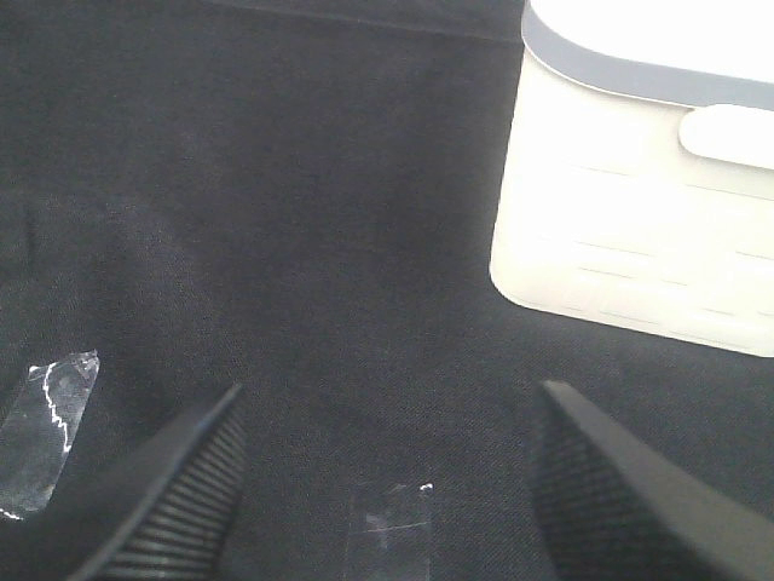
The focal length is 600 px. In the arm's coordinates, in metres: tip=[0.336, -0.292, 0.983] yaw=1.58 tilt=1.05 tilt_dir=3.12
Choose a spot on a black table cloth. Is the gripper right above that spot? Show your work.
Black table cloth: at (301, 219)
Spot straight below the gripper: below the image
Gap right in the image ≈ -0.048 m
Gap up in the image ≈ 0.282 m
Image right, in the arm's axes = (cos(yaw), sin(yaw)) = (cos(1.58), sin(1.58)) = (-0.009, 1.000)
Image up, in the arm's axes = (-sin(yaw), cos(yaw)) = (-1.000, -0.009)
Move = gap right × image right + gap up × image up = -0.048 × (-0.009, 1.000) + 0.282 × (-1.000, -0.009) = (-0.282, -0.051) m
Target = tip + move = (0.336, -0.292) + (-0.282, -0.051) = (0.054, -0.343) m
Distance to move = √((-0.282)² + (-0.051)²) = 0.287 m
Lined up (within 0.02 m)? 0.287 ≥ 0.02, so no
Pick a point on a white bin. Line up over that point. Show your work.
White bin: at (629, 206)
Spot straight below the gripper: below the image
Gap right in the image ≈ 0.144 m
Gap up in the image ≈ 0.187 m
Image right, in the arm's axes = (cos(yaw), sin(yaw)) = (cos(1.58), sin(1.58)) = (-0.009, 1.000)
Image up, in the arm's axes = (-sin(yaw), cos(yaw)) = (-1.000, -0.009)
Move = gap right × image right + gap up × image up = 0.144 × (-0.009, 1.000) + 0.187 × (-1.000, -0.009) = (-0.188, 0.142) m
Target = tip + move = (0.336, -0.292) + (-0.188, 0.142) = (0.148, -0.150) m
Distance to move = √((-0.188)² + 0.142²) = 0.236 m
Lined up already (within 0.02 m)? 0.236 ≥ 0.02, so no
